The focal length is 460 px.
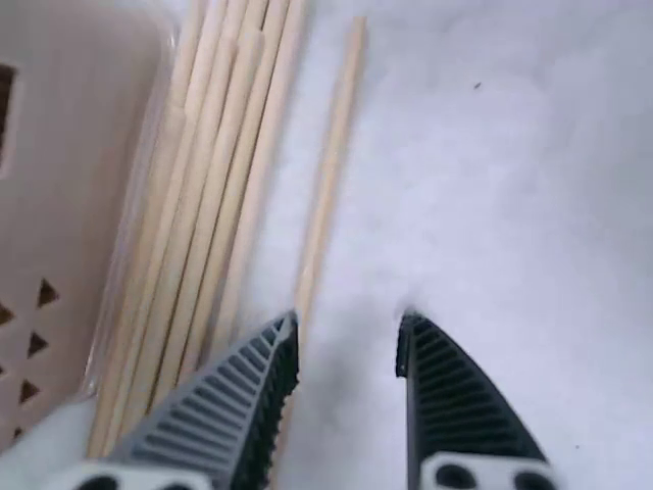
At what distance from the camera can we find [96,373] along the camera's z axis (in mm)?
168

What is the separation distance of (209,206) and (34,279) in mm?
51

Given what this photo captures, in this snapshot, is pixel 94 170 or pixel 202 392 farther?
pixel 94 170

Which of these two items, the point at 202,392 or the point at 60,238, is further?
the point at 60,238

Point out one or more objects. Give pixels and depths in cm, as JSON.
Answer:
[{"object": "single chopstick", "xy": [332, 173], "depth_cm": 14.1}]

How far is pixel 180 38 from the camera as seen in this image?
0.14 m

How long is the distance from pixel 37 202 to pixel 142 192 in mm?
44

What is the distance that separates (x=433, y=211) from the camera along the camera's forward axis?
141 millimetres

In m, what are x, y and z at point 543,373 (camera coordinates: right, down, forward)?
(0.067, 0.039, 0.144)

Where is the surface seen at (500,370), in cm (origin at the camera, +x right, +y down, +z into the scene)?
(5.5, 3.9, 14.6)

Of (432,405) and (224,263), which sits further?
(224,263)

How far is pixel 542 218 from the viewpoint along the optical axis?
0.14 metres

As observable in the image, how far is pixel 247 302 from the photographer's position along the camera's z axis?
0.15 meters

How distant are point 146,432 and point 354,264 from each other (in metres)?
0.08

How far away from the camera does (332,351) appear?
0.15 m

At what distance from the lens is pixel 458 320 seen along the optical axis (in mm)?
146

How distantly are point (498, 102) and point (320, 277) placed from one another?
0.07 metres

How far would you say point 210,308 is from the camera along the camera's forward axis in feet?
0.51
